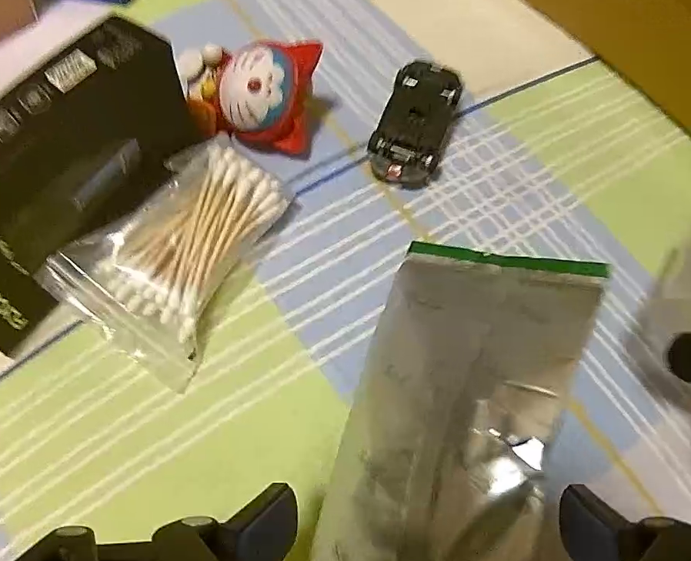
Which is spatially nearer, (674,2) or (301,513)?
(301,513)

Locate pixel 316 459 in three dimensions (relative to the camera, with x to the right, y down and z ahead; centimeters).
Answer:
(-1.1, 6.4, 20.1)

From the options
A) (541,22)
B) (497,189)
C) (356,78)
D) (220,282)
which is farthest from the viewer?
(541,22)

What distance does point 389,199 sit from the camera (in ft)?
0.846

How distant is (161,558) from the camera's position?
8.4cm

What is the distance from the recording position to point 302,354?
0.727 ft

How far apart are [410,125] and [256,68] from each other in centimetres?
7.5

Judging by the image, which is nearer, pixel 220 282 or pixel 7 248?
pixel 7 248

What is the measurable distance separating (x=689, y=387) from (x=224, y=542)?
0.662 feet

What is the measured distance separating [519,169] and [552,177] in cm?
1.7

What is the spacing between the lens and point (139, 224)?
22.2cm

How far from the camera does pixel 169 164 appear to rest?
0.235 metres

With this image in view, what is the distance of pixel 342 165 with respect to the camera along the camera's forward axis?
0.876 ft

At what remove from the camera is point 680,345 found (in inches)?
6.53

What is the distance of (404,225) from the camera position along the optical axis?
25.1 centimetres

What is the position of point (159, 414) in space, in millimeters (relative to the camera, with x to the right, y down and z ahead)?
(-73, 49, 211)

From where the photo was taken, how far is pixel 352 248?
245 millimetres

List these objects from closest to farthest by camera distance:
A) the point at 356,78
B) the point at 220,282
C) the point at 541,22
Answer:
the point at 220,282 → the point at 356,78 → the point at 541,22

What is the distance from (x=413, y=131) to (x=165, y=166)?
0.111m

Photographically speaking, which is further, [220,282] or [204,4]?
[204,4]

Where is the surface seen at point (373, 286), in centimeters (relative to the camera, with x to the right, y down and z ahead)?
(1.1, 0.2, 23.6)

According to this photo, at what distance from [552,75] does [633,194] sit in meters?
0.090

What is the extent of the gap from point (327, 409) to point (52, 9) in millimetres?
350
